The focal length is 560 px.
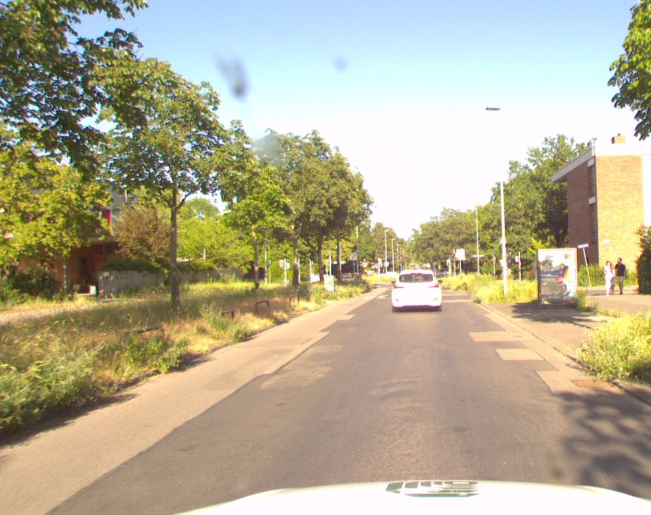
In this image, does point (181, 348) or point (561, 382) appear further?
point (181, 348)

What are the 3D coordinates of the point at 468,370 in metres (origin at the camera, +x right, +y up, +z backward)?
(2.16, -1.66, -8.10)

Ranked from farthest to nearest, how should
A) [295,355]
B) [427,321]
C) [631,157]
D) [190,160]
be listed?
[631,157], [190,160], [427,321], [295,355]

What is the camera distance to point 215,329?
1381 cm

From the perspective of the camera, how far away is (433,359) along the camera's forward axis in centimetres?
919

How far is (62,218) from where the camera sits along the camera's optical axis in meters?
25.1

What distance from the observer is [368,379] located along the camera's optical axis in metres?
7.80

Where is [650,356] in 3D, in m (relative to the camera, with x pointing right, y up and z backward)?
(4.38, -1.32, -6.89)

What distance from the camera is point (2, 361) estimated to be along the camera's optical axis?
7286 mm

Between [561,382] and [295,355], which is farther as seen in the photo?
[295,355]

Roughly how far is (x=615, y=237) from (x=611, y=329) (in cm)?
3380

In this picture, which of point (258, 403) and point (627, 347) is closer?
point (258, 403)

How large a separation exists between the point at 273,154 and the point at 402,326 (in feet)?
69.1

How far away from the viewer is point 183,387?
843cm

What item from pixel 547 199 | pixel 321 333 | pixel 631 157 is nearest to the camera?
pixel 321 333

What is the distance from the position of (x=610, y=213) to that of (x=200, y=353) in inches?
1420

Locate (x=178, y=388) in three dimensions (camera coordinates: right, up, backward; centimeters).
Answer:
(-199, -183, -841)

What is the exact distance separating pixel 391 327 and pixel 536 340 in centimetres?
412

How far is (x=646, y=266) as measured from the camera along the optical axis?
2123cm

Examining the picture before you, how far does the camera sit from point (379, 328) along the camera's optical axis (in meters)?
14.4

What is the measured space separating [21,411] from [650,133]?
958 cm

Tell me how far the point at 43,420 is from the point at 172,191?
39.9ft

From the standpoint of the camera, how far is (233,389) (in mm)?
8004
